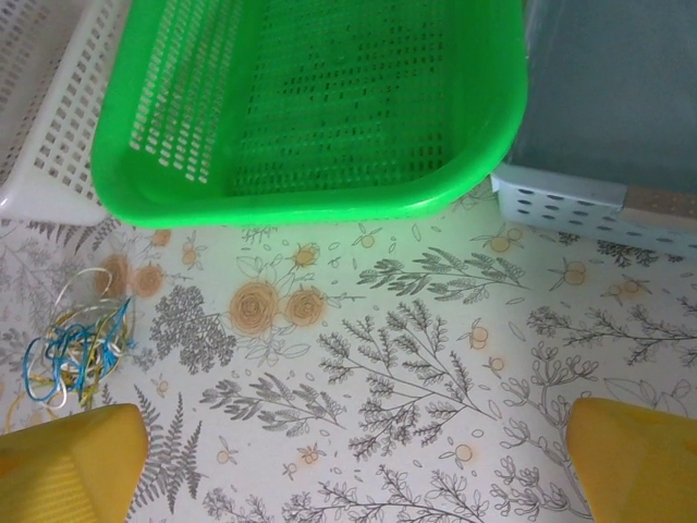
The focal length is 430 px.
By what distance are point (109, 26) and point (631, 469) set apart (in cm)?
41.2

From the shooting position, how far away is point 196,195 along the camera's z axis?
33.2 cm

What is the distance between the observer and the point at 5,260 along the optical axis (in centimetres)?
41.7

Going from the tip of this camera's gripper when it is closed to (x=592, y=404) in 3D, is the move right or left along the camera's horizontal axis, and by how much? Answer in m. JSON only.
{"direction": "right", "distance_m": 0.048}

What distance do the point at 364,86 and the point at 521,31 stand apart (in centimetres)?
15.6

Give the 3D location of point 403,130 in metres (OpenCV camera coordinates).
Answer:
(0.039, -0.098, 0.318)

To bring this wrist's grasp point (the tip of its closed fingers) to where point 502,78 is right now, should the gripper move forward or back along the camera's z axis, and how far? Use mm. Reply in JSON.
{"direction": "forward", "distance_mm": 107}

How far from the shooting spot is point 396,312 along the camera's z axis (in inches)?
11.10

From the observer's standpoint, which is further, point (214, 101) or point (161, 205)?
point (214, 101)

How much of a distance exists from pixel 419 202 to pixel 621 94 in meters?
0.19

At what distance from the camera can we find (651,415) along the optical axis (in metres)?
0.08

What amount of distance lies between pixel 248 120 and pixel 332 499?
0.30m

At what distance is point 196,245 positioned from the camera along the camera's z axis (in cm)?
35.0

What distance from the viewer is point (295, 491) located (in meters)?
0.27

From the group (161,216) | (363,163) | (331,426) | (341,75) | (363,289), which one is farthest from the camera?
(341,75)

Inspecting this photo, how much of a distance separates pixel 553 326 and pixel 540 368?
26 millimetres

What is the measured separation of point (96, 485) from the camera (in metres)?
0.08

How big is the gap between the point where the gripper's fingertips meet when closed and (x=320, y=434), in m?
0.20

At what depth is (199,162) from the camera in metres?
0.34

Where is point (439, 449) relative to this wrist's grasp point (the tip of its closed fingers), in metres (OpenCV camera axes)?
(0.050, 0.075, 0.156)

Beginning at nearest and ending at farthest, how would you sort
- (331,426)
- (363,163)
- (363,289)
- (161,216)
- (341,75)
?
1. (161,216)
2. (331,426)
3. (363,289)
4. (363,163)
5. (341,75)

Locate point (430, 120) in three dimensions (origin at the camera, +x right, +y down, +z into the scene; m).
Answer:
(0.058, -0.104, 0.313)

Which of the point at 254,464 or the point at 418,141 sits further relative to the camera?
the point at 418,141

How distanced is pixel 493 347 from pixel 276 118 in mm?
251

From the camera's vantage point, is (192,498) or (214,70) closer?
(192,498)

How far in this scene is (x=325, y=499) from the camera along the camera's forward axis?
0.26 m

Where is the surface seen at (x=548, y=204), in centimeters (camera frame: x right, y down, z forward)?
(10.7, -3.1, 22.9)
